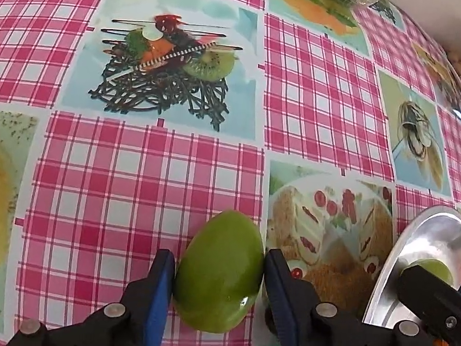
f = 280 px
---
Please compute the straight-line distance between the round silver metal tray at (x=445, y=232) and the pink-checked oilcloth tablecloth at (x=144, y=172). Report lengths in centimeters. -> about 24.7 cm
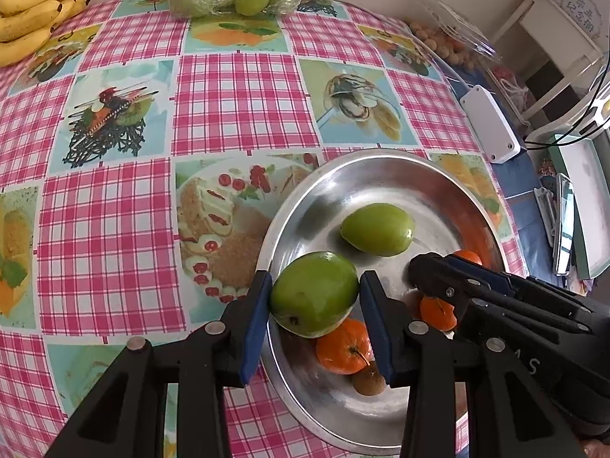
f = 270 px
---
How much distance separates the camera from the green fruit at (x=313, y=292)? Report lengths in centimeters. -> about 10.1 cm
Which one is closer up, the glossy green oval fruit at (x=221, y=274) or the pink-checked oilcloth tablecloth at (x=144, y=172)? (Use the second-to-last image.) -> the glossy green oval fruit
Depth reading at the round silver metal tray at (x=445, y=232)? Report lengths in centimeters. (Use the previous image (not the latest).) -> about 18.8 cm
